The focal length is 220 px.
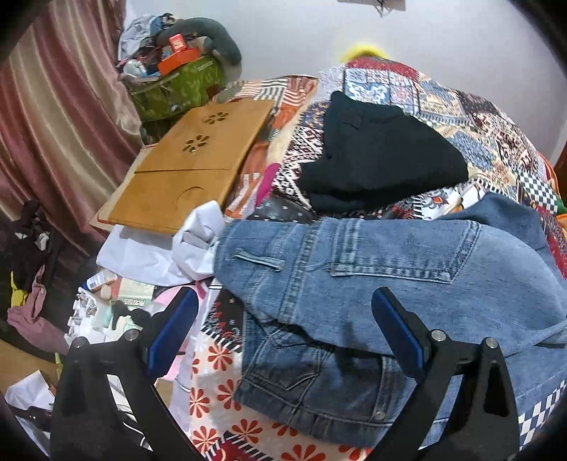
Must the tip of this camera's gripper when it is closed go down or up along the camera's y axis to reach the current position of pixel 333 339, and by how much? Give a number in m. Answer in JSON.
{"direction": "down", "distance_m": 0.057}

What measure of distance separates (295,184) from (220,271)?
0.582ft

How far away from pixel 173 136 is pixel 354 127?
52.3cm

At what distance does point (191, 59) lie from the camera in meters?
0.918

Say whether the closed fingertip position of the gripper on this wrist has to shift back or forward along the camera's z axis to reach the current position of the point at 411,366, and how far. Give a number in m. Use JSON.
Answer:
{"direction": "back", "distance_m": 0.071}

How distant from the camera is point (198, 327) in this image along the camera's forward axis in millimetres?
252

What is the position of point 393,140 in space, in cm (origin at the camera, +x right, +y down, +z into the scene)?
(19.3, -15.7, 33.1)

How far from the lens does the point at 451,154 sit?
0.797 feet

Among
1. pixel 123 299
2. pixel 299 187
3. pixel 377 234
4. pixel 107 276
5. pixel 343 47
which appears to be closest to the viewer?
pixel 377 234

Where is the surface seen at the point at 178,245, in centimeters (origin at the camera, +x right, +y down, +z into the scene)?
(-16.6, 2.7, 31.4)

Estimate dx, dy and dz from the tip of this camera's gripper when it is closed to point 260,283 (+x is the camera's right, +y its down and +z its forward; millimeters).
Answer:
(-22, 15, 63)

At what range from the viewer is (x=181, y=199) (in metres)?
0.408

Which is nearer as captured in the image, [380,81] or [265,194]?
[265,194]

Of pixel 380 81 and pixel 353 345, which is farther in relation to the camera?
pixel 380 81

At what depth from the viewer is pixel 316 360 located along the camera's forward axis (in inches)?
6.95

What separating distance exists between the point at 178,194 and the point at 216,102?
574 mm

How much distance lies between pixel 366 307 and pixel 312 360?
74 mm

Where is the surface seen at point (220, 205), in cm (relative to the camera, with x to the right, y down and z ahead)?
(-11.8, -4.3, 38.7)

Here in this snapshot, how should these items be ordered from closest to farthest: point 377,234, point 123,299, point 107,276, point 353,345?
point 353,345, point 377,234, point 123,299, point 107,276

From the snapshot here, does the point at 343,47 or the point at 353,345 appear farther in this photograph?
the point at 343,47

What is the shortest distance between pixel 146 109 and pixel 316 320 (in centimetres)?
164.6

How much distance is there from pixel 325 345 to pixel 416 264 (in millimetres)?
114

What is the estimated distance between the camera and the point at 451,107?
407 millimetres

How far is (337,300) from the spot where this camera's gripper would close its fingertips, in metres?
0.067

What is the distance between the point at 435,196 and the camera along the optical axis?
0.240 metres

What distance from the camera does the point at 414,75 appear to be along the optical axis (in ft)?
1.605

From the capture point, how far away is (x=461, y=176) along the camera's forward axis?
228 mm
